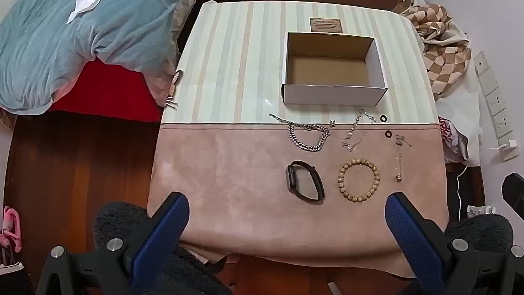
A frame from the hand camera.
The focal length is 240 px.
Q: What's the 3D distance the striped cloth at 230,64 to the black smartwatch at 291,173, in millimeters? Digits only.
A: 261
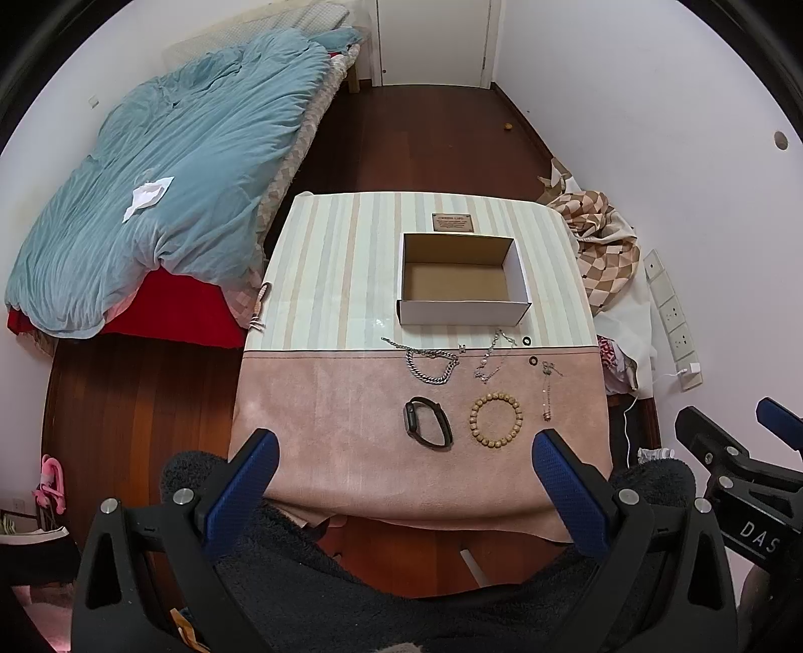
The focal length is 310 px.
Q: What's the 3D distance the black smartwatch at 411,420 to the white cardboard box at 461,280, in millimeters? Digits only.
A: 238
